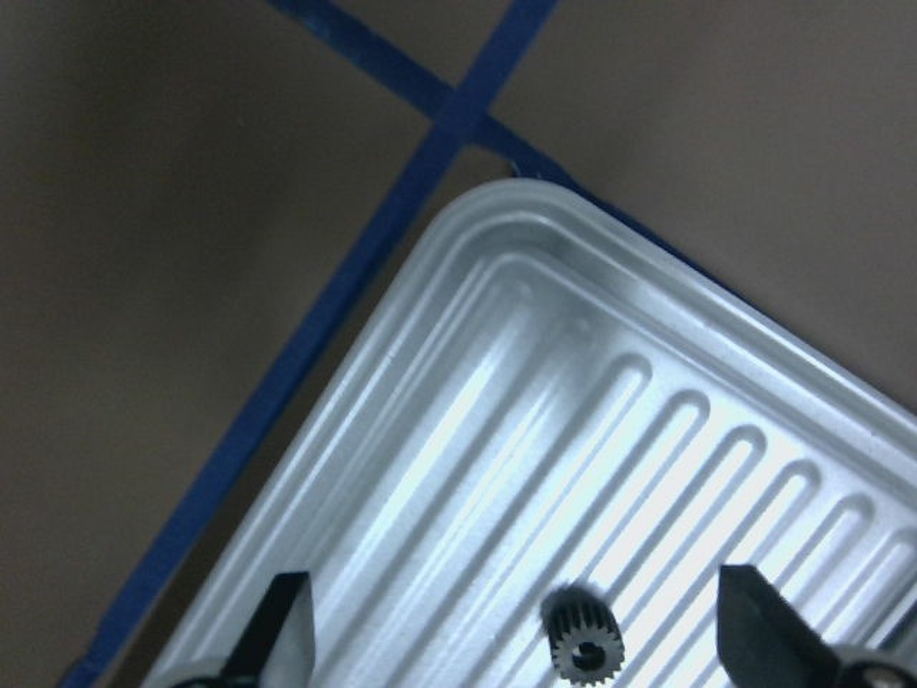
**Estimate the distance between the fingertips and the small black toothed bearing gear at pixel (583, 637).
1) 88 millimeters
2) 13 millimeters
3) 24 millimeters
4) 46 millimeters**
4) 46 millimeters

